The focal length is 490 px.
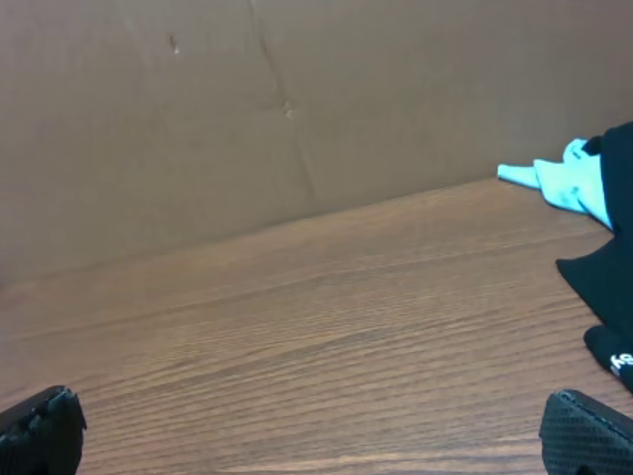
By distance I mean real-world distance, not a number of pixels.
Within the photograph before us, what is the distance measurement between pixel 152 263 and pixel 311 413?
15.47 inches

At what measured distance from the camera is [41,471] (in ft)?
0.27

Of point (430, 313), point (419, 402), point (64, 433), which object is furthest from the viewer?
point (430, 313)

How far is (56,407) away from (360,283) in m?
0.40

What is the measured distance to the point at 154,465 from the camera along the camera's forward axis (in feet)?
1.12

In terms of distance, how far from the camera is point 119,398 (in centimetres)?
42.0

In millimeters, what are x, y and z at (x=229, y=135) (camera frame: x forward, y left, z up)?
(608, 107, 126)

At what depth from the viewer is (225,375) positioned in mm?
409

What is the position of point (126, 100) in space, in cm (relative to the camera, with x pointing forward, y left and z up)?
(59.4, 23.1, 16.6)

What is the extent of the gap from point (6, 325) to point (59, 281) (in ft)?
0.32

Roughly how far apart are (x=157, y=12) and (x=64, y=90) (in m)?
0.15

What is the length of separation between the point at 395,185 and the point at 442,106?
0.11 m

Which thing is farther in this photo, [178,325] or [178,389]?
[178,325]

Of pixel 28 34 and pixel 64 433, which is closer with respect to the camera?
pixel 64 433

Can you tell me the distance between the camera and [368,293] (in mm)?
454

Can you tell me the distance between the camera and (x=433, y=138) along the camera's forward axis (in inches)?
23.45

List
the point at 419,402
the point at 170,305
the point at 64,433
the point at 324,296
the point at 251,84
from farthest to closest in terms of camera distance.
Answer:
the point at 251,84
the point at 170,305
the point at 324,296
the point at 419,402
the point at 64,433

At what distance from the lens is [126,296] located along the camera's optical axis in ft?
1.94

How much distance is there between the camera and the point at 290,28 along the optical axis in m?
0.55

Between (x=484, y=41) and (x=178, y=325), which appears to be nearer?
(x=178, y=325)

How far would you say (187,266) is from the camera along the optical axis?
2.044 feet

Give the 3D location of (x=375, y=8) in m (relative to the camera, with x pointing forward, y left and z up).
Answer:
(0.531, -0.064, 0.249)

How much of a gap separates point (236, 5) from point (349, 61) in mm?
140
